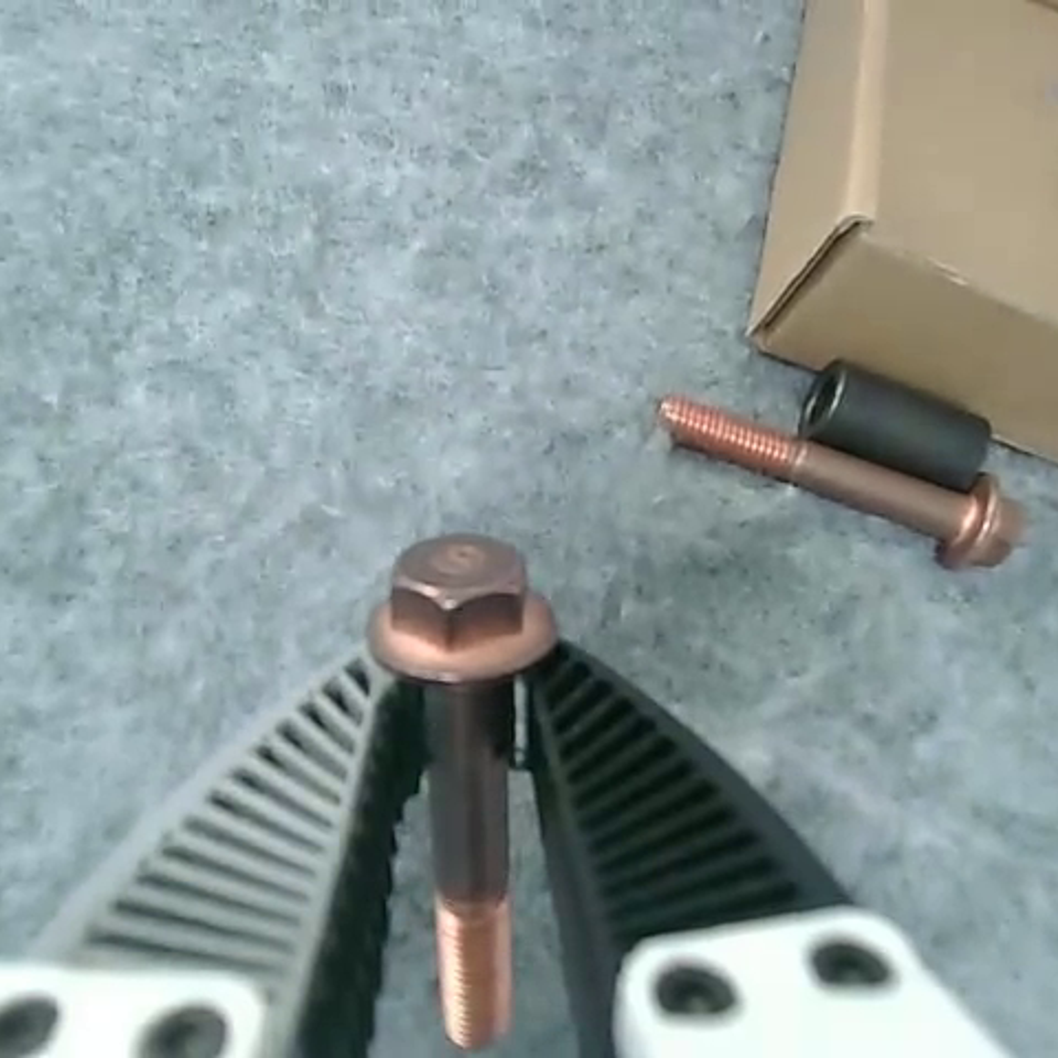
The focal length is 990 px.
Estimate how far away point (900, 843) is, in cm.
16.6
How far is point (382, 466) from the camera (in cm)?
17.5
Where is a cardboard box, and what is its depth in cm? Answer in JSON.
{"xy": [887, 285], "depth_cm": 18.4}
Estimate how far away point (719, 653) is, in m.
0.17
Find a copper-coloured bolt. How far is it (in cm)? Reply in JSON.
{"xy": [459, 627], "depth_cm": 11.3}
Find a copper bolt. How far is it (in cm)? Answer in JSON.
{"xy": [975, 527], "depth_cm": 18.6}
